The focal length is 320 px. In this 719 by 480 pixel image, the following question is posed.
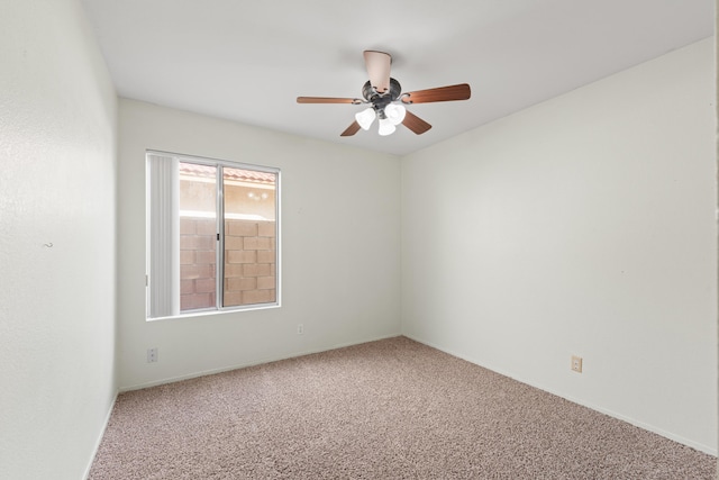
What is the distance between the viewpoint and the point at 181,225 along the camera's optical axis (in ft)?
9.77

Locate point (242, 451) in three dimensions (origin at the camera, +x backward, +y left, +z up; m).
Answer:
(-1.85, 0.69, -1.24)

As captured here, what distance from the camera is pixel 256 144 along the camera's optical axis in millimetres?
3188

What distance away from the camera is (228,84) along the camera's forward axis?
237cm

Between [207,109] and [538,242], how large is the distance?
3097 mm

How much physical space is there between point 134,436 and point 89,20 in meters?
2.43

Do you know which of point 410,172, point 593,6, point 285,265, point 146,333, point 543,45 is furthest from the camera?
point 410,172

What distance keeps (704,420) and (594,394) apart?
1.82ft

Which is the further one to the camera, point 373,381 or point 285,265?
point 285,265

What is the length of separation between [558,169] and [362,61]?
5.77 ft

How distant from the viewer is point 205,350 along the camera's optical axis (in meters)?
2.90

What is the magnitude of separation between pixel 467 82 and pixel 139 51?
86.7 inches

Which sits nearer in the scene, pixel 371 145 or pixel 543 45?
pixel 543 45

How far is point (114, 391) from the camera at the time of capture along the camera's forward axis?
2396 mm

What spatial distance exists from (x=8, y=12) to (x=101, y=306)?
5.33ft

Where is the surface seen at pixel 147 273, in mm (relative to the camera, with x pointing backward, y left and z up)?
(-2744, 1839, -293)

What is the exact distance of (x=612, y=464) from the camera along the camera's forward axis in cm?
173

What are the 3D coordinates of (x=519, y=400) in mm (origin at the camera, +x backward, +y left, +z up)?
(-2432, -1232, -1236)

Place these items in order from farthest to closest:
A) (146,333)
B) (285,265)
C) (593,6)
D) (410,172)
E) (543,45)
(410,172) > (285,265) > (146,333) > (543,45) > (593,6)

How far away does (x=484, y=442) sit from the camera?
193 cm

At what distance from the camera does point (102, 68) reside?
2.01 metres

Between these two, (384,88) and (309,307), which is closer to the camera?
(384,88)

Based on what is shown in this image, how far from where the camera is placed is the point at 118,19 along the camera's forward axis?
171cm
